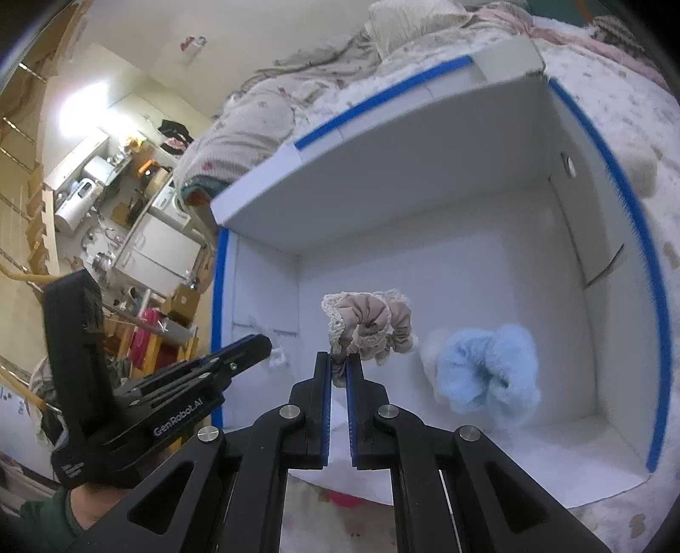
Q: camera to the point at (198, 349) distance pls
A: 168.6 centimetres
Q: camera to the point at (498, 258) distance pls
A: 19.9 centimetres
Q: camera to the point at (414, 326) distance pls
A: 23.8 centimetres
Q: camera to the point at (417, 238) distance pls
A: 25.4 centimetres
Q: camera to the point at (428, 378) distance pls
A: 19.1 centimetres
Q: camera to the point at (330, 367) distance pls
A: 11.2 centimetres
